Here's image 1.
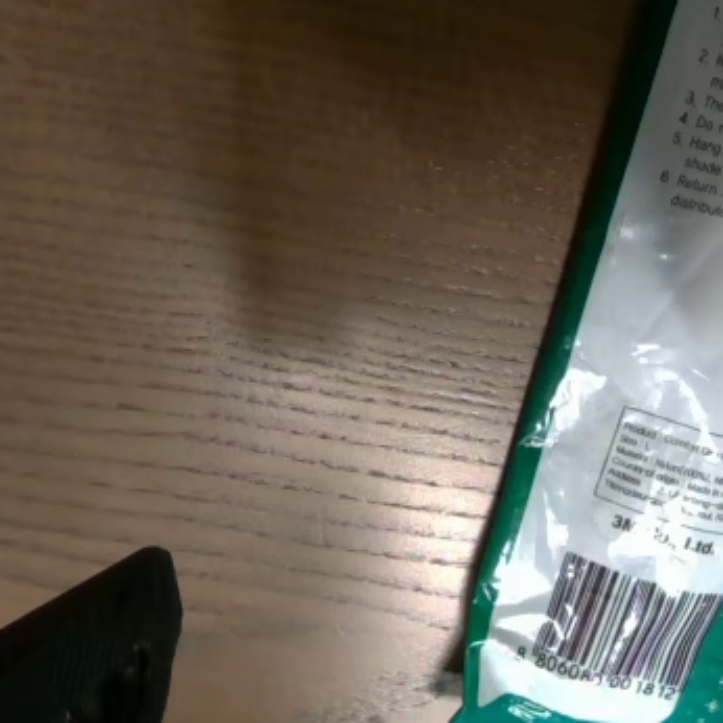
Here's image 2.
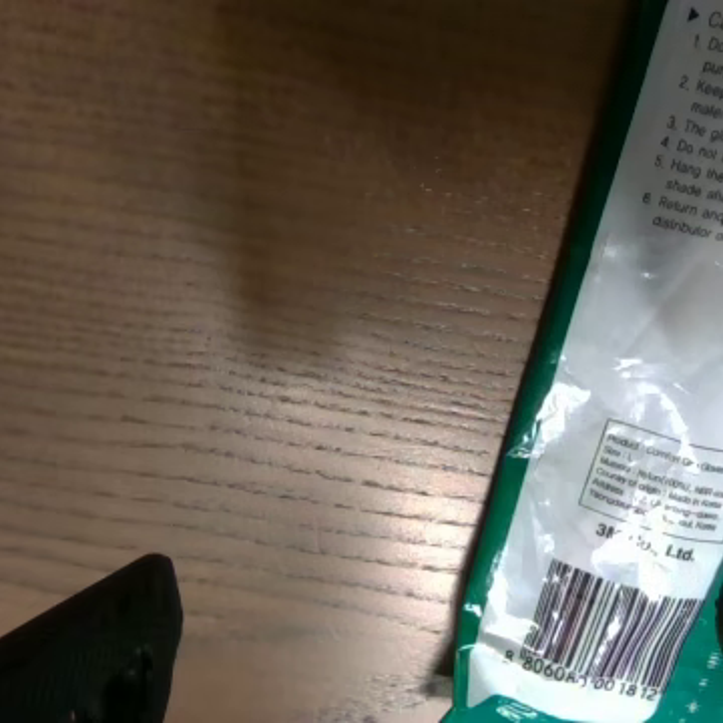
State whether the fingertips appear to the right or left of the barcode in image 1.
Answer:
Left
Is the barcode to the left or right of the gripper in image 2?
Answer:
Right
